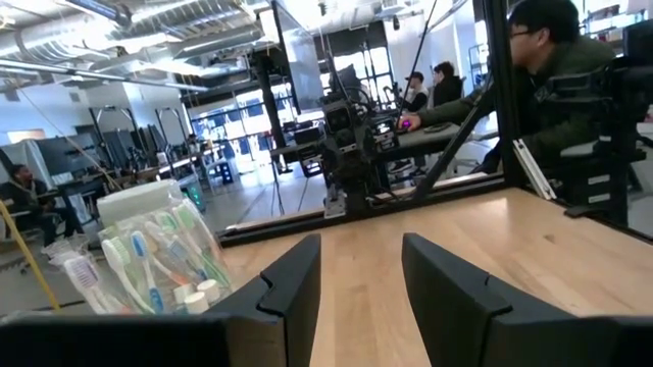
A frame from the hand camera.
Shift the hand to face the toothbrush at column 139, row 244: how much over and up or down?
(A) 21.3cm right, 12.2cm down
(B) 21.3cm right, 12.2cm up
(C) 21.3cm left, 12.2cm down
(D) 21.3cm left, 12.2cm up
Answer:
C
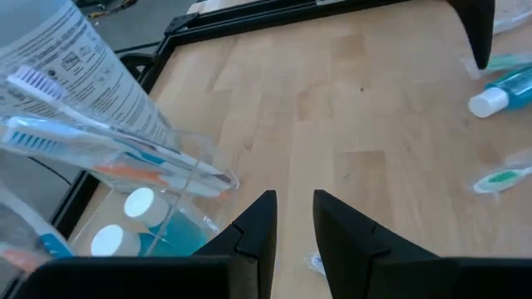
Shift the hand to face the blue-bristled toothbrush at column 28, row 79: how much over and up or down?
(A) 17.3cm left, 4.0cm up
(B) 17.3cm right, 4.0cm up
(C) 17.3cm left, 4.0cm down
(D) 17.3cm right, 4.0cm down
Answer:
A
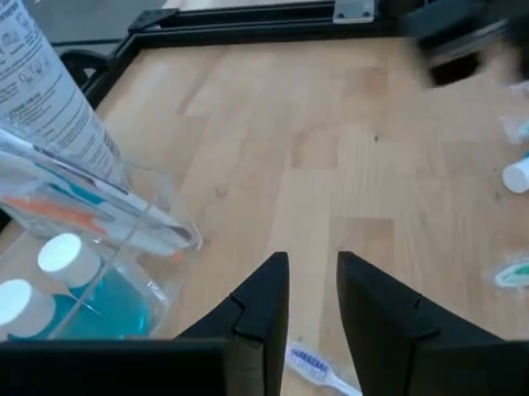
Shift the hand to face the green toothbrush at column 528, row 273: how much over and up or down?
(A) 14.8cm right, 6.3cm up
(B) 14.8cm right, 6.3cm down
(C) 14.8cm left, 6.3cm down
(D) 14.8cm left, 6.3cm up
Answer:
B
